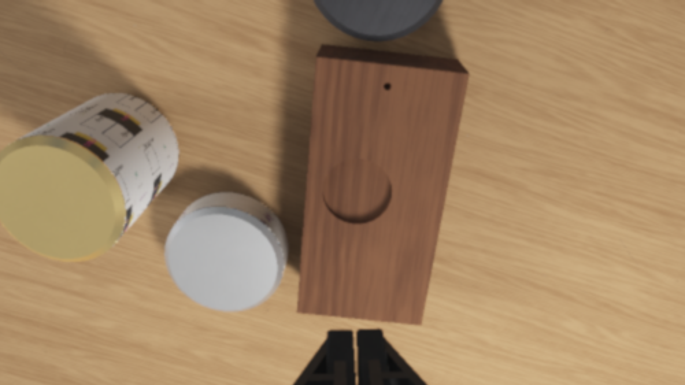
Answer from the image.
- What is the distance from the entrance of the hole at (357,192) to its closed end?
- 0.2 inches
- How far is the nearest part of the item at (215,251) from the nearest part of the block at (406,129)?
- 0.5 inches
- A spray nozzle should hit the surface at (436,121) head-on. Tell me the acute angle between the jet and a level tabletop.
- 90 degrees
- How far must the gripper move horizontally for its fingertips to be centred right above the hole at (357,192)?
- 1.5 inches
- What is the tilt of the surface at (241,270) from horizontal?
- 0 degrees
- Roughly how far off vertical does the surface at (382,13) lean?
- 90 degrees
